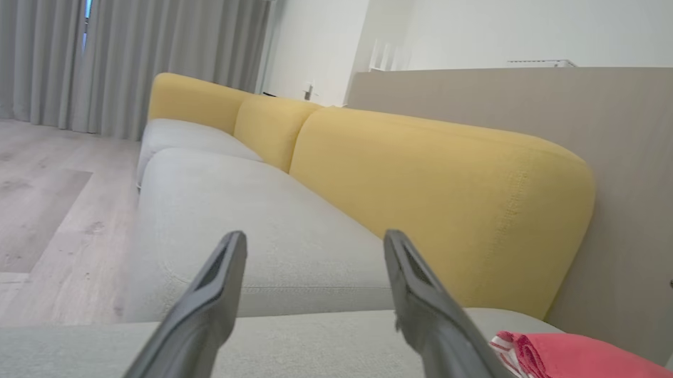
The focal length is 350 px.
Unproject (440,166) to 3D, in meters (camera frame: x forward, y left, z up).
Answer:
(0.861, -0.249, 0.054)

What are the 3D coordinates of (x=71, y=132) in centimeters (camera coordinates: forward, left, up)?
(274.5, 220.7, 47.7)

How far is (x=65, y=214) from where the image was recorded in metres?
1.296

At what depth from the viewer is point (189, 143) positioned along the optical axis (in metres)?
1.575

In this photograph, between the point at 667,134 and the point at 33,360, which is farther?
the point at 667,134

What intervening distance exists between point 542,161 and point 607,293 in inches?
14.24

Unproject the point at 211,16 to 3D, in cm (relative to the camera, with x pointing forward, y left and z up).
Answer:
(319.3, 114.7, 157.9)

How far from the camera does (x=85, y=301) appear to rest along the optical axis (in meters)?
0.845

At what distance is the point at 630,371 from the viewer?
33.9 cm

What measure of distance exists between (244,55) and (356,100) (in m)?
2.040

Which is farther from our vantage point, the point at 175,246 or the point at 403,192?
the point at 403,192

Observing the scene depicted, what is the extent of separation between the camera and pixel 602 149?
2.800ft

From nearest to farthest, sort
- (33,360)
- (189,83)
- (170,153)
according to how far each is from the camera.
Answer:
(33,360), (170,153), (189,83)

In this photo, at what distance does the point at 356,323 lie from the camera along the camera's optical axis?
422mm

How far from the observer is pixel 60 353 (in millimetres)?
252

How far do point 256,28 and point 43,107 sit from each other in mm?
1996

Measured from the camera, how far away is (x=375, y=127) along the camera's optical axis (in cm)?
115.4

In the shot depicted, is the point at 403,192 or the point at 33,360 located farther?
the point at 403,192

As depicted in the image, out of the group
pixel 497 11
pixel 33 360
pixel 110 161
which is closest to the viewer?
pixel 33 360

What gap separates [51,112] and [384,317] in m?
3.488

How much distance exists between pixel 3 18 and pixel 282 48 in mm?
2178

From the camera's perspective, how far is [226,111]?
2.606m

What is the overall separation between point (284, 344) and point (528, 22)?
4.937 ft
